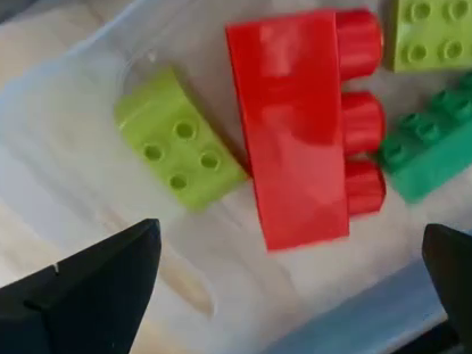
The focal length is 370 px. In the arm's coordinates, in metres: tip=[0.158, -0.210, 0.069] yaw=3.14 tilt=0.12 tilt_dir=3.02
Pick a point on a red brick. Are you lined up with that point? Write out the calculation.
Red brick: pixel (292, 138)
Going straight down, the gripper lands at: (273, 182)
Error right in the picture ≈ 0.007 m
Error up in the picture ≈ 0.018 m
Picture right, in the arm's axes = (cos(yaw), sin(yaw)) = (cos(3.14), sin(3.14)) = (-1.000, 0.002)
Picture up, in the arm's axes = (-sin(yaw), cos(yaw)) = (-0.002, -1.000)
Move = error right × picture right + error up × picture up = 0.007 × (-1.000, 0.002) + 0.018 × (-0.002, -1.000) = (-0.007, -0.018) m
New position = tip + move = (0.158, -0.210) + (-0.007, -0.018) = (0.151, -0.228) m
Length of the move = √((-0.007)² + (-0.018)²) = 0.019 m
Lined up (within 0.02 m)? 0.019 < 0.02, so yes
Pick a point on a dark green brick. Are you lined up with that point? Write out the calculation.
Dark green brick: pixel (460, 132)
Going straight down, the gripper lands at: (273, 182)
Error right in the picture ≈ 0.078 m
Error up in the picture ≈ 0.017 m
Picture right, in the arm's axes = (cos(yaw), sin(yaw)) = (cos(3.14), sin(3.14)) = (-1.000, 0.002)
Picture up, in the arm's axes = (-sin(yaw), cos(yaw)) = (-0.002, -1.000)
Move = error right × picture right + error up × picture up = 0.078 × (-1.000, 0.002) + 0.017 × (-0.002, -1.000) = (-0.078, -0.017) m
New position = tip + move = (0.158, -0.210) + (-0.078, -0.017) = (0.080, -0.227) m
Length of the move = √((-0.078)² + (-0.017)²) = 0.080 m
Lined up (within 0.02 m)? 0.080 ≥ 0.02, so no
